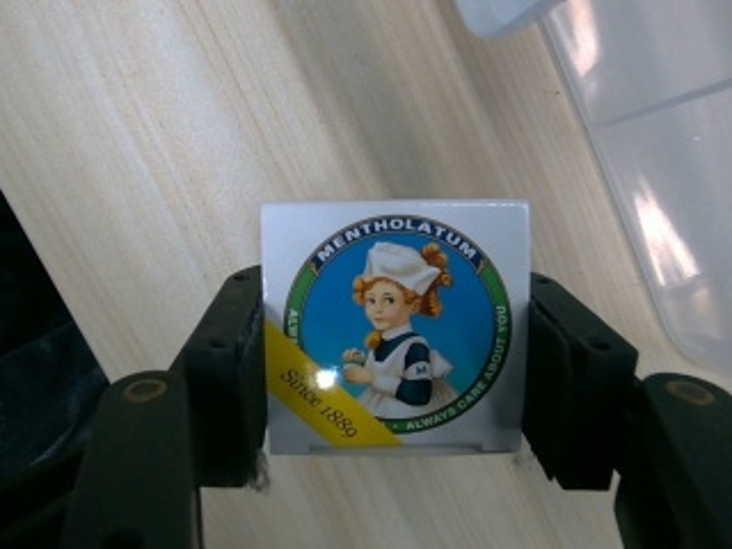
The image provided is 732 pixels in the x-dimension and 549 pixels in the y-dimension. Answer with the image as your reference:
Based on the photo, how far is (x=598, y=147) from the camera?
6.00 inches

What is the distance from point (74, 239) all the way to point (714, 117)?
0.650ft

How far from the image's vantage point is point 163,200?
14.9 centimetres

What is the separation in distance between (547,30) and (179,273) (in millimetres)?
132

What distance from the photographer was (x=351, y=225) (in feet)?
0.270

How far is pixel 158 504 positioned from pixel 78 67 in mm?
141

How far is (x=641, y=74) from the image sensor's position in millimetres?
150

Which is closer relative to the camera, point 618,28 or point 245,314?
point 245,314

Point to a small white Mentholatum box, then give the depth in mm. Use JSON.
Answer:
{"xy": [392, 330], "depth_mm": 84}

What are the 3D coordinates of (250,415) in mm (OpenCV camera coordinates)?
(-18, 21, 75)

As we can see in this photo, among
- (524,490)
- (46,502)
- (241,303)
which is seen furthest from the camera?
(524,490)

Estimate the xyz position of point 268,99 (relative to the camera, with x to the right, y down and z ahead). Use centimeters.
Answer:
(-2.9, -5.2, 14.6)

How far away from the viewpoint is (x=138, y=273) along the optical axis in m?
0.152

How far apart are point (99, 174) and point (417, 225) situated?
112mm

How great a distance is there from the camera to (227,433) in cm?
7.3

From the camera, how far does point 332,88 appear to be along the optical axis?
146 mm

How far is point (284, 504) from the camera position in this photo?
6.48 inches

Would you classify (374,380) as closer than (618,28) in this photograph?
Yes
